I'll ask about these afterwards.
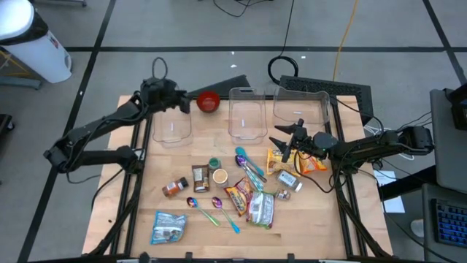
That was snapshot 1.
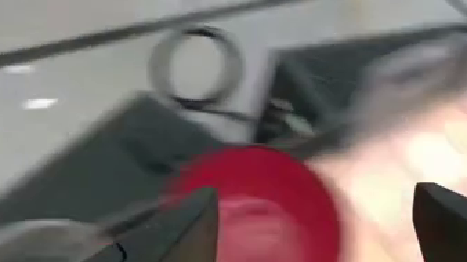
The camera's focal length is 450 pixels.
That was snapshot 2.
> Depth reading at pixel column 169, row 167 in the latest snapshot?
74.7 cm
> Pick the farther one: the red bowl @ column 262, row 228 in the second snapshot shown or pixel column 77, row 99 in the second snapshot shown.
pixel column 77, row 99 in the second snapshot shown
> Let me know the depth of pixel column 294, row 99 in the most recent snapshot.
87.3 cm
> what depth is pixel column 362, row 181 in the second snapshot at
37.7 cm
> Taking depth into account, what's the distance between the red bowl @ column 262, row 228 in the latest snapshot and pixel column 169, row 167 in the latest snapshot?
47.4 cm
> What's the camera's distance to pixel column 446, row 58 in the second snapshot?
47.9 cm
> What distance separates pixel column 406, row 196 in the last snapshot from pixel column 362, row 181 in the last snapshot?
4.1 cm
